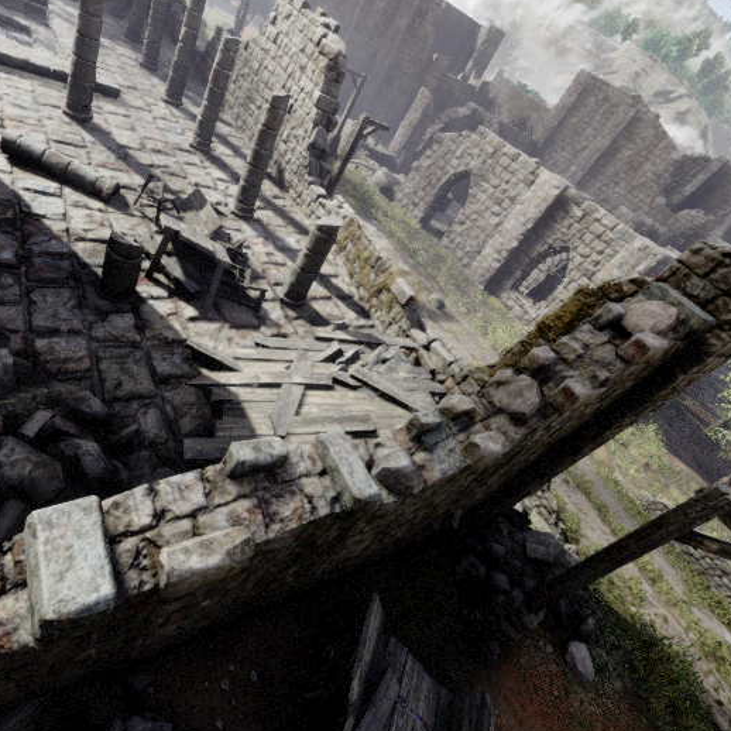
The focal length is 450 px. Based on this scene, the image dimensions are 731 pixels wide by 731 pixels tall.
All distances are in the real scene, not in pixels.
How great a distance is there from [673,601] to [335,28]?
18.2 m

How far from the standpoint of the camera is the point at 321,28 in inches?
507

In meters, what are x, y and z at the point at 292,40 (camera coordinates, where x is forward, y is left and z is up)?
(14.08, 2.39, 10.64)

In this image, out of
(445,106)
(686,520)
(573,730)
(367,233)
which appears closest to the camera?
(686,520)

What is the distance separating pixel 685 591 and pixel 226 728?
12.5 metres

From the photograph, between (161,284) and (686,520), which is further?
(161,284)

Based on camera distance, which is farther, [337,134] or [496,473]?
[337,134]

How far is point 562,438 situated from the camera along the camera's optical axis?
7.79 metres

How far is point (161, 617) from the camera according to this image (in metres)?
4.26

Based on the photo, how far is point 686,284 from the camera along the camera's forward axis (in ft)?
22.4

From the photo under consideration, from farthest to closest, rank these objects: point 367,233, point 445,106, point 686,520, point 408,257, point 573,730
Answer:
1. point 445,106
2. point 408,257
3. point 367,233
4. point 573,730
5. point 686,520

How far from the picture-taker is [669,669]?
32.3 feet

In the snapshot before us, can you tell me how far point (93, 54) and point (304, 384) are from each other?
10280mm

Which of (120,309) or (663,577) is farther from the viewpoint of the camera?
(663,577)

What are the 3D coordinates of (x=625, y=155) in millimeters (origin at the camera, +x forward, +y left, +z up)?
(36188, -20224, 16480)

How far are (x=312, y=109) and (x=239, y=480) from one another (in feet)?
42.5

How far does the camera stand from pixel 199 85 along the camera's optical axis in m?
18.6

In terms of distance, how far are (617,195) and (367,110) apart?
23.8 metres

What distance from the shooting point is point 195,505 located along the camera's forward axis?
3.83 metres

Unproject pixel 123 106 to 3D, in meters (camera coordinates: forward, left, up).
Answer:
(13.20, 7.59, 8.12)

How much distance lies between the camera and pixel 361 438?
7383 millimetres

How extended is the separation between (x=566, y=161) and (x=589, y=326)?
130ft

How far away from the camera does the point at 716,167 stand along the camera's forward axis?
39.2m
